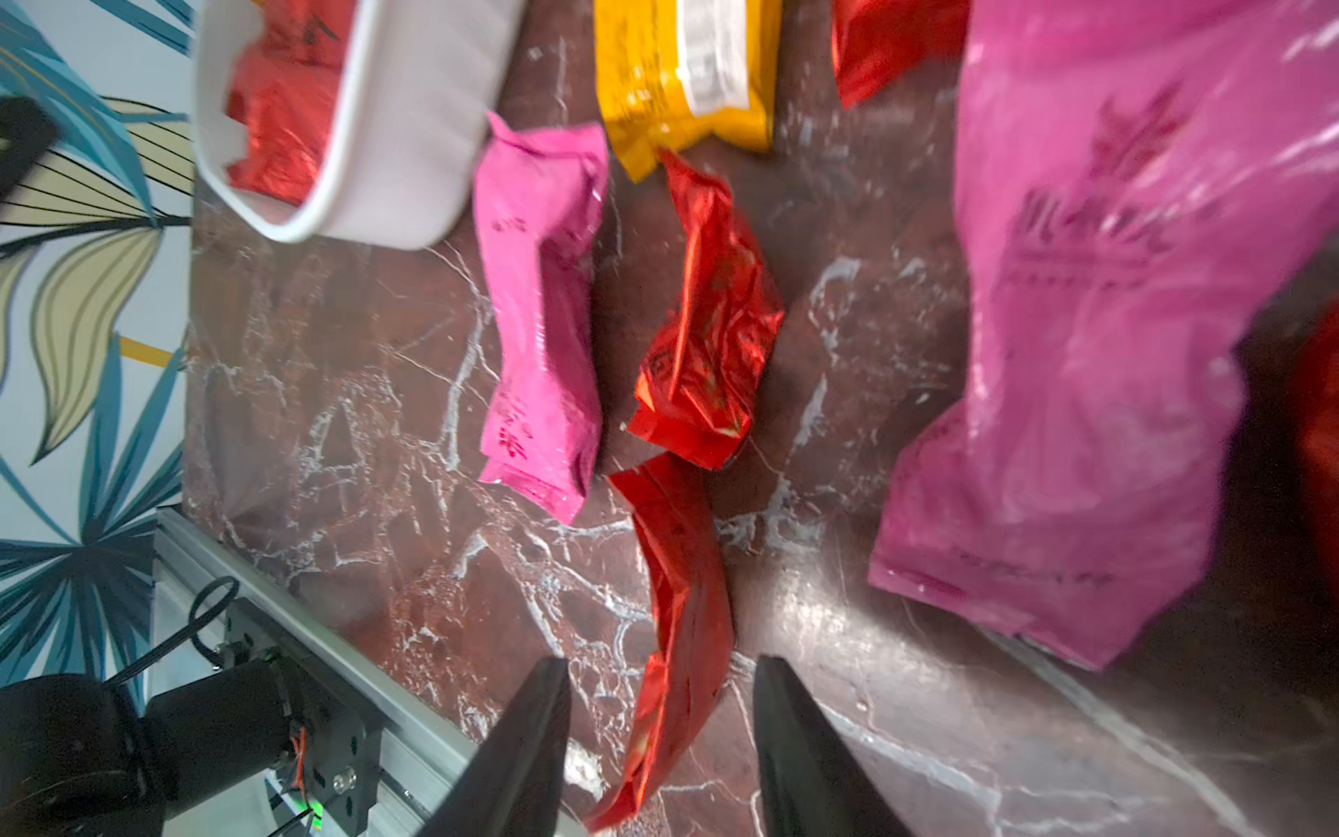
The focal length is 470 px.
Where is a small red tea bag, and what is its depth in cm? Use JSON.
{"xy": [708, 353], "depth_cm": 14.4}
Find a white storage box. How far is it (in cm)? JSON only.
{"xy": [429, 50], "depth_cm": 17.7}
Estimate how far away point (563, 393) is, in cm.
15.7
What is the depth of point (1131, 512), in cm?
8.2
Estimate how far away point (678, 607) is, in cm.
11.9
